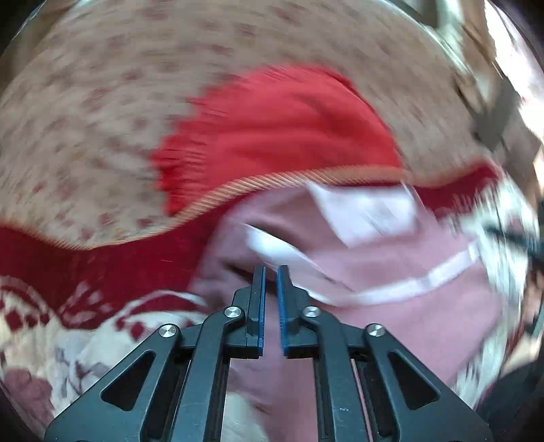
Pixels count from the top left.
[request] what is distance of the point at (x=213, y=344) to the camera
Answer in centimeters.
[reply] 5.9 centimeters
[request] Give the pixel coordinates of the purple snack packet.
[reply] Not in view
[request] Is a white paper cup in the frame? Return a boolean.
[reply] False
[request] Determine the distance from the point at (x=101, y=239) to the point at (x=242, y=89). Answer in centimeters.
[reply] 31.9 centimeters
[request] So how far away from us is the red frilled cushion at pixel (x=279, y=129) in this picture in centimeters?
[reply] 23.7 centimeters
